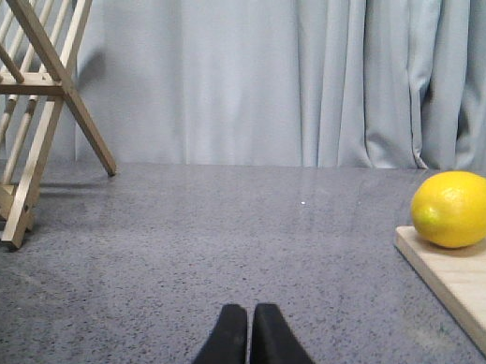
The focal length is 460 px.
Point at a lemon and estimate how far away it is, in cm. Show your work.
Location: (456, 208)
Endpoints: (456, 170), (456, 248)
Apparent size = 248 - 170 = 78 px
Real size ~ 6.7 cm
Distance = focal length * real size / apparent size = 460 * 6.7 / 78 = 39.5 cm
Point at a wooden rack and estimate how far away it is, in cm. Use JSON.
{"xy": [7, 112], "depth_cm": 50.3}
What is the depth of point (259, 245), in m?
0.446
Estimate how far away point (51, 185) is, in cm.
62.4
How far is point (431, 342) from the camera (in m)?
0.298
